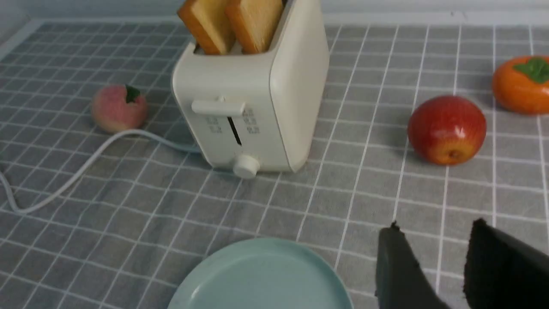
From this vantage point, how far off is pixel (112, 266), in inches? ~17.9 inches
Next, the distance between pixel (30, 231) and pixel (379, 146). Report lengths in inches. ~18.5 inches
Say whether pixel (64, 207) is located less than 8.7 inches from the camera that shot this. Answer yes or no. no
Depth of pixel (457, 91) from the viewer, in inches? ~20.7 inches
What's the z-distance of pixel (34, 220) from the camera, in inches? ~20.8 inches
